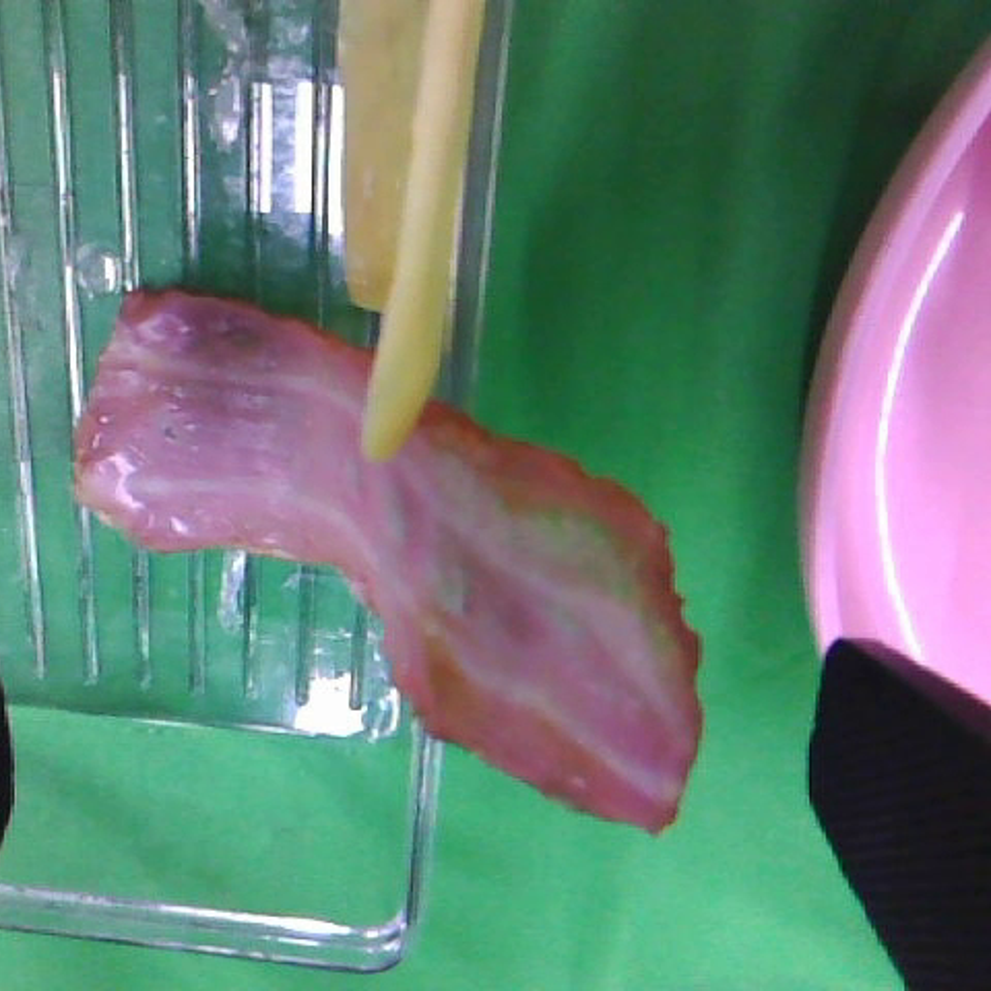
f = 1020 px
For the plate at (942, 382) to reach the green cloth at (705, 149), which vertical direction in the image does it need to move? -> up
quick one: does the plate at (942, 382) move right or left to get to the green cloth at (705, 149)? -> left
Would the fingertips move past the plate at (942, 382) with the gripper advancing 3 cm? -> nope
